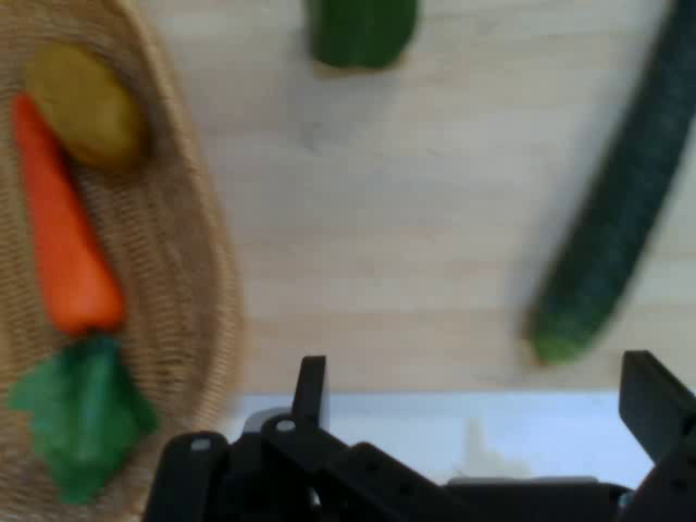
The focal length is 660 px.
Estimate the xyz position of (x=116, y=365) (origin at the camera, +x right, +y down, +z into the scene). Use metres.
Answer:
(-0.134, 0.061, 0.384)

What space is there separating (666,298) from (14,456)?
0.386m

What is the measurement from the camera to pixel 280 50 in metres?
0.443

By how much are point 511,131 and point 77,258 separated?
0.872 ft

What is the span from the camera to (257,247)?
16.01 inches

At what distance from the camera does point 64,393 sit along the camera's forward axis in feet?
1.260

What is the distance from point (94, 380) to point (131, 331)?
0.037 metres

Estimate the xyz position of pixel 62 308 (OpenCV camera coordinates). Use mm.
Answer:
(-162, 27, 375)

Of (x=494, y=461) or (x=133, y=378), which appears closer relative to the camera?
(x=494, y=461)

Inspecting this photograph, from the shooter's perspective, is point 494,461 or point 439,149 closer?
point 494,461

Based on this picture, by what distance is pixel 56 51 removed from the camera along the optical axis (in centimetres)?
40.0

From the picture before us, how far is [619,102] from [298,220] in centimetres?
20.2

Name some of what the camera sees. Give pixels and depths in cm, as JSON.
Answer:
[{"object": "basket", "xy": [186, 272], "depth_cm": 39.4}, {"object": "pepper", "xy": [362, 32], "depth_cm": 38.9}, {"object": "cucumber", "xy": [620, 227], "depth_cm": 35.4}]

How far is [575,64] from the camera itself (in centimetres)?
40.1

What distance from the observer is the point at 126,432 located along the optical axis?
0.378 meters

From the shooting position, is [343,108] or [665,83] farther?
[343,108]

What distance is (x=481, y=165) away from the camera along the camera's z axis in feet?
1.296

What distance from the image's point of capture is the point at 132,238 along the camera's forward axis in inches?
16.06
